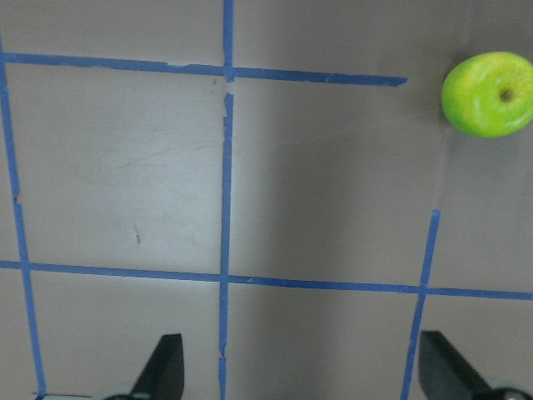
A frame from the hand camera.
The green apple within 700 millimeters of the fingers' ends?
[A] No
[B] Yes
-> B
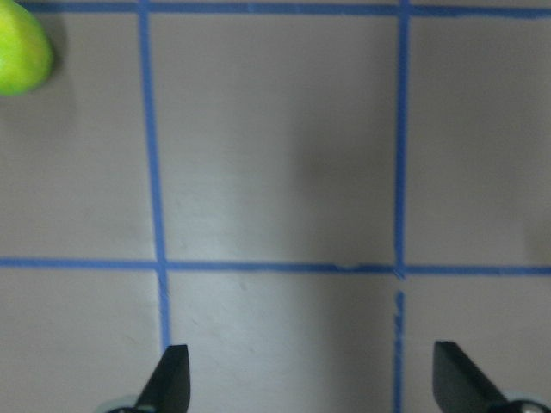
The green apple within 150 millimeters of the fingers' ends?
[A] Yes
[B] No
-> B
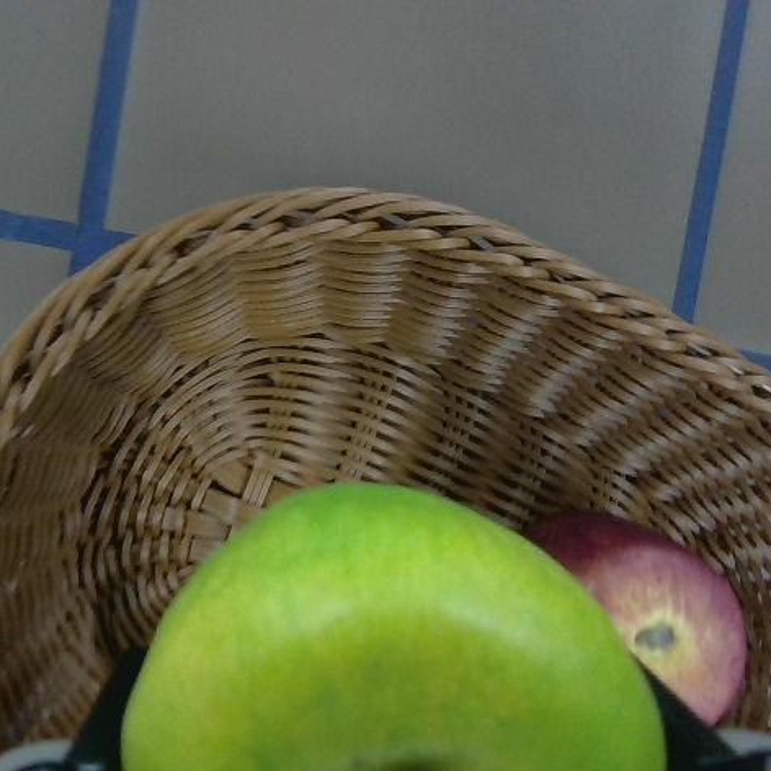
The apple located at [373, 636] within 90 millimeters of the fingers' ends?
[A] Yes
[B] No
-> A
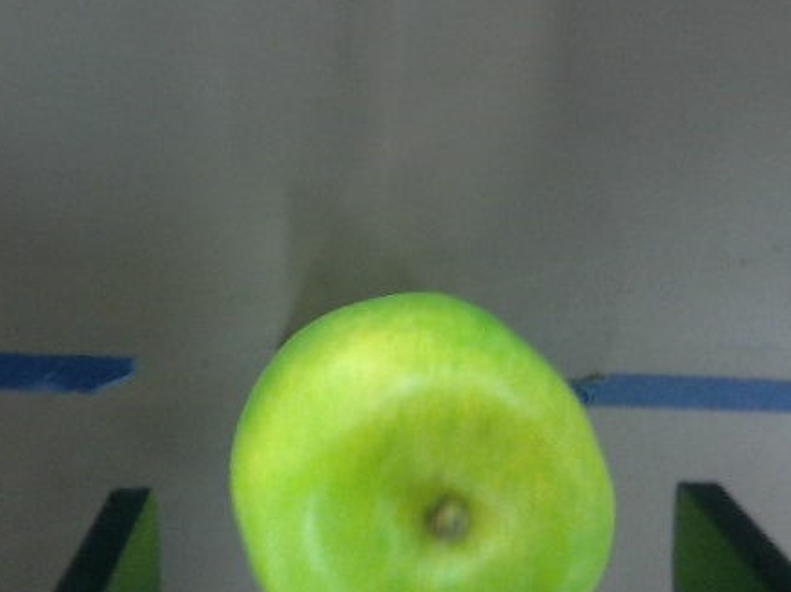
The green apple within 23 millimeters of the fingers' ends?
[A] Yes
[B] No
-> A
